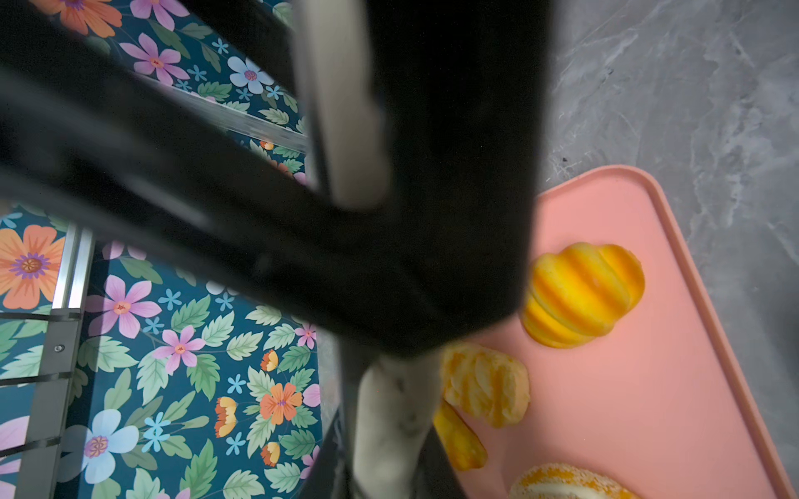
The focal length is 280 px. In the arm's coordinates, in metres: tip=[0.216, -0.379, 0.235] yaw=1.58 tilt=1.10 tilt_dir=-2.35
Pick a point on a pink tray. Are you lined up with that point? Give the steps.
Pink tray: at (642, 411)
Going straight down, the gripper lands at: (601, 357)
Offset right in the picture ≈ 0.019 m
Offset up in the picture ≈ -0.033 m
Picture right, in the arm's axes = (cos(yaw), sin(yaw)) = (cos(1.58), sin(1.58)) = (-0.009, 1.000)
Picture up, in the arm's axes = (-sin(yaw), cos(yaw)) = (-1.000, -0.009)
Move = offset right * picture right + offset up * picture up = 0.019 * (-0.009, 1.000) + (-0.033) * (-1.000, -0.009) = (0.033, 0.019) m
Goal = tip + move = (0.216, -0.379) + (0.033, 0.019) = (0.249, -0.360) m
Distance to move = sqrt(0.033^2 + 0.019^2) = 0.038 m
Lined up (within 0.02 m)? 0.038 >= 0.02, so no
